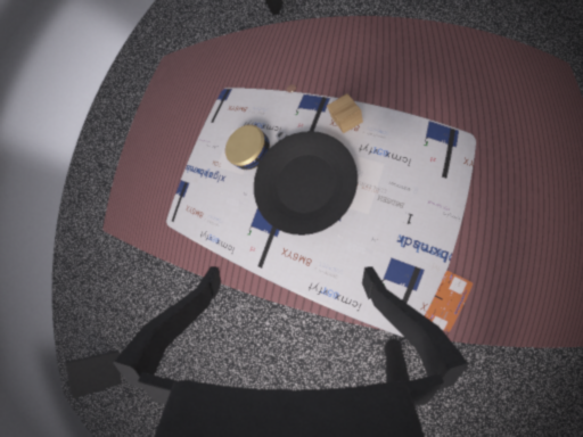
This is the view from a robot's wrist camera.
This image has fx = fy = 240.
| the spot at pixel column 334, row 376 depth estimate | 113.1 cm |
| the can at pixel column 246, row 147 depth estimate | 42.8 cm |
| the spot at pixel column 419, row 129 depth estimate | 36.0 cm |
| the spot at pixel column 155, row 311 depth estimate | 162.3 cm |
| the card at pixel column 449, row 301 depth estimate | 30.7 cm |
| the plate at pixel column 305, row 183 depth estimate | 41.2 cm |
